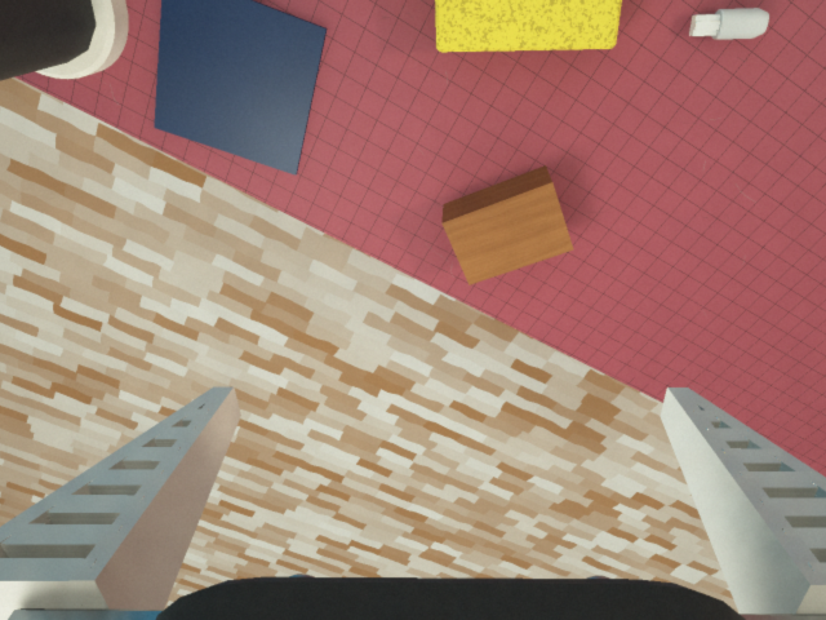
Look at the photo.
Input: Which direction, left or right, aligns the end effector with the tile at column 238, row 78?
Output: Left
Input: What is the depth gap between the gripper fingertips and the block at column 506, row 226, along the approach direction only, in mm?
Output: 277 millimeters
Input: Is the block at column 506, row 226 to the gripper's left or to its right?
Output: Right
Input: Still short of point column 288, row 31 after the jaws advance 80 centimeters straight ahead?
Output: No
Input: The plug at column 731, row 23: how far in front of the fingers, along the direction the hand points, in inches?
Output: 11.5 inches
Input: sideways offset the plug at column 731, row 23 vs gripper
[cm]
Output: Right: 17.4 centimeters
